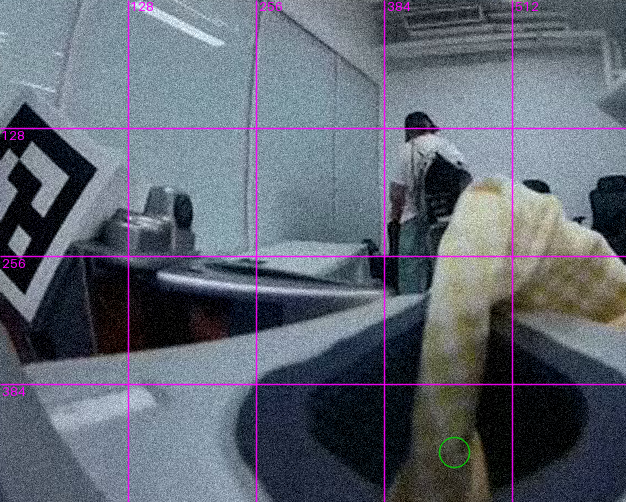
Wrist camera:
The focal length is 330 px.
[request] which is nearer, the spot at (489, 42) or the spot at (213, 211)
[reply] The spot at (213, 211) is closer to the camera.
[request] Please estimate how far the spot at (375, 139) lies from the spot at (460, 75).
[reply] About 4.6 ft, straight-line.
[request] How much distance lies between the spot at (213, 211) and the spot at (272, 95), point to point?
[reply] I get 3.1 ft.
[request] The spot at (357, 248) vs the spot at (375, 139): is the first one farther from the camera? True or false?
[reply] False.
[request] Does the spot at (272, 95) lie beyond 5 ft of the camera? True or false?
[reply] True.
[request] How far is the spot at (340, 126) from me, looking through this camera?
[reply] It's about 10.4 ft away.
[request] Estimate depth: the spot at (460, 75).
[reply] Its depth is about 11.4 ft.
